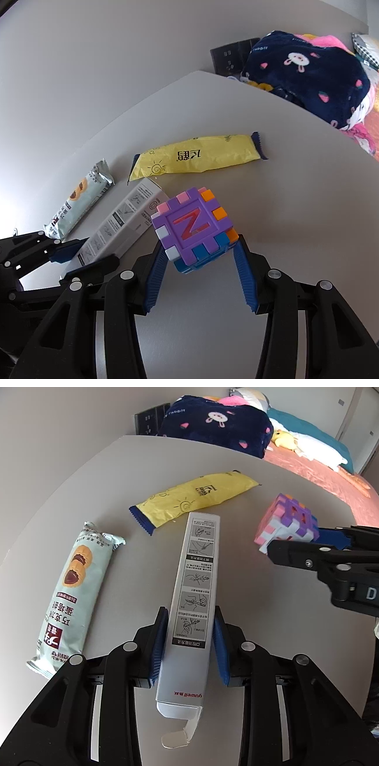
> Taking the cube at (192, 228) as the reference, how far behind it is the yellow wrapper at (198, 157) in depth?
Options: 12 cm | 5 cm | 8 cm | 18 cm
8 cm
> What depth would a depth sensor at the camera report for the point at (128, 84)?
Options: 49 cm | 28 cm | 16 cm
28 cm
> Which is farther away in this picture, the point at (147, 230) or the point at (284, 55)?
Options: the point at (147, 230) | the point at (284, 55)
the point at (284, 55)
> Tell me how far into the scene the point at (104, 85) sits, measured from the camera.
Options: 57 cm | 26 cm
26 cm
> At what distance from the camera does the point at (326, 93) appear?
Options: 37 cm | 22 cm
22 cm
> i need the depth for the point at (198, 86)
Options: 21 cm | 15 cm | 29 cm
29 cm
> How far is the point at (123, 173) from where the picture was taken?
Options: 6 cm | 11 cm | 3 cm | 22 cm
22 cm
